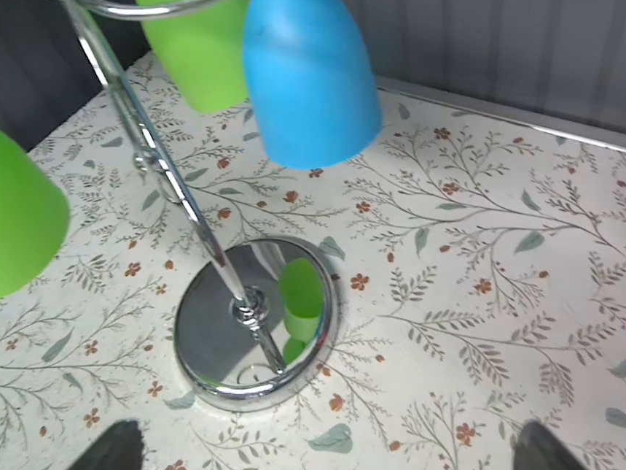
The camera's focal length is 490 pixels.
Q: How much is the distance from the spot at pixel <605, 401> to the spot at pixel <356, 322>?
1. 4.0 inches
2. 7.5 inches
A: 2. 7.5 inches
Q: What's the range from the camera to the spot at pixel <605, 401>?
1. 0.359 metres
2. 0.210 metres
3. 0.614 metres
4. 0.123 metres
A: 1. 0.359 metres
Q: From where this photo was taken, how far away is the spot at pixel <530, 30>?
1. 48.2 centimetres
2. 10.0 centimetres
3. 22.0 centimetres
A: 1. 48.2 centimetres
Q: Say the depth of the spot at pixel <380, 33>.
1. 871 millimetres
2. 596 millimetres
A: 2. 596 millimetres
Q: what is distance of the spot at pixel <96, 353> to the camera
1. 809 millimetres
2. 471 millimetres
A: 2. 471 millimetres
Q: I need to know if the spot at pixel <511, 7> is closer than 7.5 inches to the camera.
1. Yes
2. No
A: 2. No
